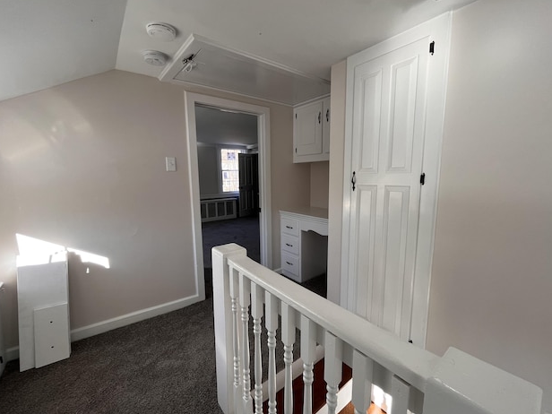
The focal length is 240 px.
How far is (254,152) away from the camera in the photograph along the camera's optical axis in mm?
7212

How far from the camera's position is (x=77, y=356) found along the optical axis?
1712 millimetres

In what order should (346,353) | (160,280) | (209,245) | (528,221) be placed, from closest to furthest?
(346,353) → (528,221) → (160,280) → (209,245)

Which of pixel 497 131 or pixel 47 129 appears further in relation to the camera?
pixel 47 129

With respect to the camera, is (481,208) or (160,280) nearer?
(481,208)

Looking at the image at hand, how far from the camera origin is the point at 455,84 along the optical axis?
50.8 inches

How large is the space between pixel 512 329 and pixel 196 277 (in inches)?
92.4

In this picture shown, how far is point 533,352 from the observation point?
1118 millimetres

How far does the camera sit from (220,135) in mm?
5465

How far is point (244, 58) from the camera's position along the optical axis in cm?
173

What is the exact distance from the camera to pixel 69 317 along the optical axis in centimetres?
180

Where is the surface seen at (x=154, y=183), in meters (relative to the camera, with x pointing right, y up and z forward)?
(-1.09, 0.22, 2.12)

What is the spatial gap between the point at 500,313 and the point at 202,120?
4.24 m

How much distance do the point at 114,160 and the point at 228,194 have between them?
204 inches

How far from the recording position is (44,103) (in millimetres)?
1659

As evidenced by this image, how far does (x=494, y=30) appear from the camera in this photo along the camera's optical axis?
1151 millimetres

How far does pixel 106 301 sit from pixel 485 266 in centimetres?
269

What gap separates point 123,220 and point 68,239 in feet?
1.23

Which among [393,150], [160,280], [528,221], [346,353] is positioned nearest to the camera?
[346,353]

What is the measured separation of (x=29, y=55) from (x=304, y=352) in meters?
1.93

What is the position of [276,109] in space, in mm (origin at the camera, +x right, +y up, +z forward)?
(7, 1172, 2831)

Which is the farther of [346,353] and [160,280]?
[160,280]

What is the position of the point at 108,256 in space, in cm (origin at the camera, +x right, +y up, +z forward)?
(-140, -41, 197)
